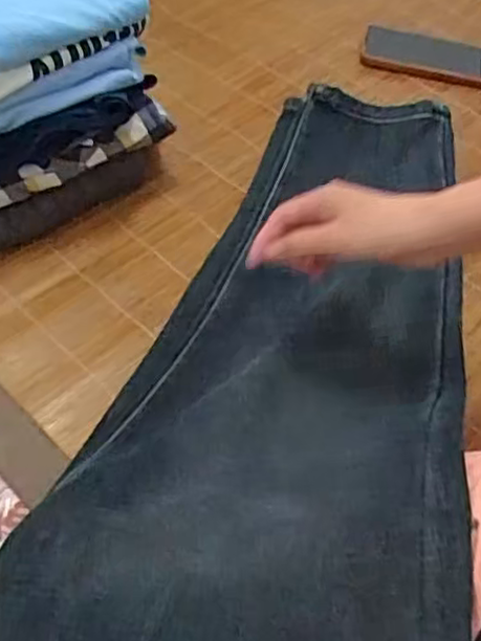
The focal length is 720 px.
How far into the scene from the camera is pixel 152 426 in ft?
1.64

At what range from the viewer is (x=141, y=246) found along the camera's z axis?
63.4 centimetres

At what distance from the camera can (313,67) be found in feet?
2.70

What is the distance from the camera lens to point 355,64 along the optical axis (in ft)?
2.71

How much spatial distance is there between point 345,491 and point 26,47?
0.39 metres

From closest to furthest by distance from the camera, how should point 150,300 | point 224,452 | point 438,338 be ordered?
point 224,452 → point 438,338 → point 150,300

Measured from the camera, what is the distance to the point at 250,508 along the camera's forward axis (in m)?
0.43

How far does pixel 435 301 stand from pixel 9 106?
361 millimetres

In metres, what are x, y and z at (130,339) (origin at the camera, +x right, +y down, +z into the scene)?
(-0.088, 0.014, 0.571)

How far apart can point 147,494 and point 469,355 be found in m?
0.29

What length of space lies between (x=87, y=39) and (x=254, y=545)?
40.2 cm

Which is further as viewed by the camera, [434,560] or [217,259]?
[217,259]

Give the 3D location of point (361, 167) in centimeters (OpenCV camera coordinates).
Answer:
(11.7, -15.0, 68.8)

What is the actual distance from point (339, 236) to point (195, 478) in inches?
7.19

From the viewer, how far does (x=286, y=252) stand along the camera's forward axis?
0.49m

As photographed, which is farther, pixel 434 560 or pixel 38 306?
pixel 38 306

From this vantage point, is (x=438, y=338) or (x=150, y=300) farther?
(x=150, y=300)

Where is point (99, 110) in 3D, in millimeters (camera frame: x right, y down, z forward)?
(-117, -174, 578)

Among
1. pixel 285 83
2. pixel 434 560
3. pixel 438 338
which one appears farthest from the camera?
pixel 285 83

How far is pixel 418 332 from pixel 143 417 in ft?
0.71

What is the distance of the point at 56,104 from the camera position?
0.56m

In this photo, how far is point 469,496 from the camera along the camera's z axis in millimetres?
399

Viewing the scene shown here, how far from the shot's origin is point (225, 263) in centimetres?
59.2
